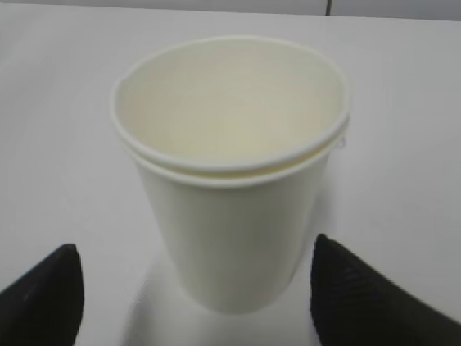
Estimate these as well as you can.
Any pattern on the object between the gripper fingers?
No, its surface looks smooth and plain, with no visible print.
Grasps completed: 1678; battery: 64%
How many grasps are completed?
1678 grasps
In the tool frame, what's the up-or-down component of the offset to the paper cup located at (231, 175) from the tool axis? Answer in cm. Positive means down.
-3.3
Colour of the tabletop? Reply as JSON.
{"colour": "white"}
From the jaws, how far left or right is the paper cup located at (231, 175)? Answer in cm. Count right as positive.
+0.9
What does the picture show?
A plain, pale, tapered object like an upside-down or tilted cup stands on a light surface between two dark gripper fingers.
